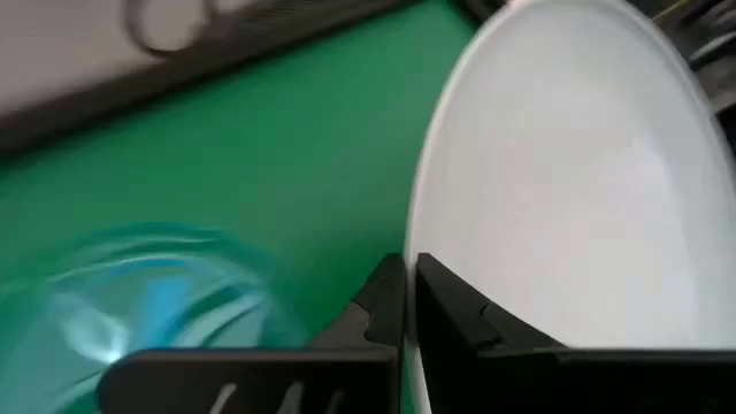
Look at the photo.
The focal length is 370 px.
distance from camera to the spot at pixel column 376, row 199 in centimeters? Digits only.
25
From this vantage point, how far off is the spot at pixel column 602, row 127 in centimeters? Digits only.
17
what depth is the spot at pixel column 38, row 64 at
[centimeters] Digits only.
19
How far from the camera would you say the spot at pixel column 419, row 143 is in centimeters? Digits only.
28
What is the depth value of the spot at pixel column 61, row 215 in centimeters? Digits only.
18
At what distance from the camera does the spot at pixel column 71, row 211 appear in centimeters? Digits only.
18
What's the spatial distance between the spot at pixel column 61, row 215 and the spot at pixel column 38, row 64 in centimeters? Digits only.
8
